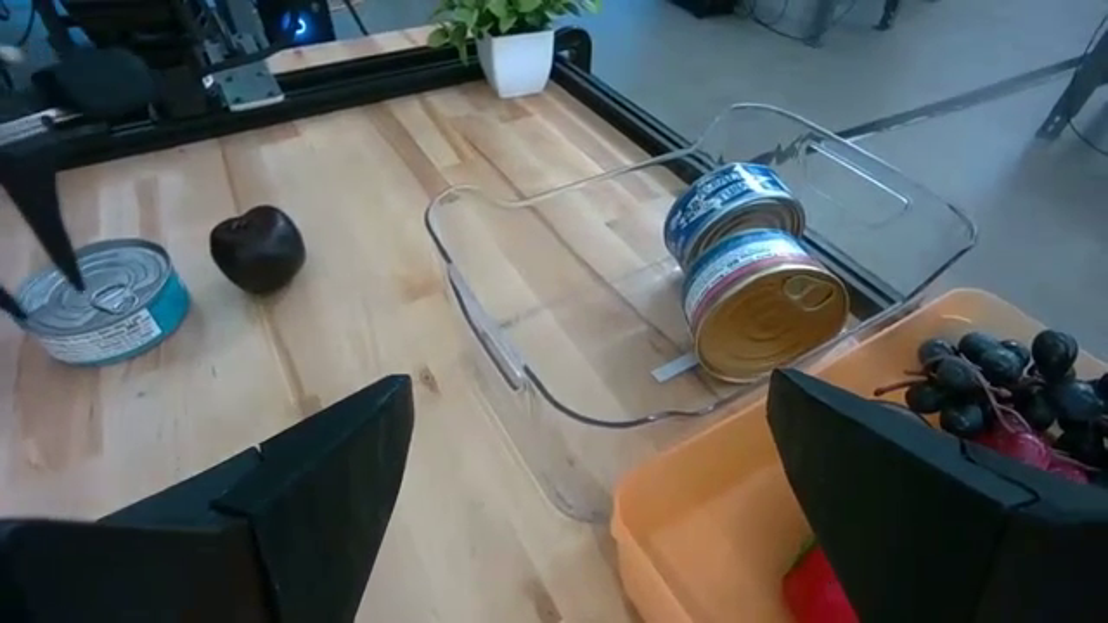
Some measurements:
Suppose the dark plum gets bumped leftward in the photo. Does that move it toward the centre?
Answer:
no
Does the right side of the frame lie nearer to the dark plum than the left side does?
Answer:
no
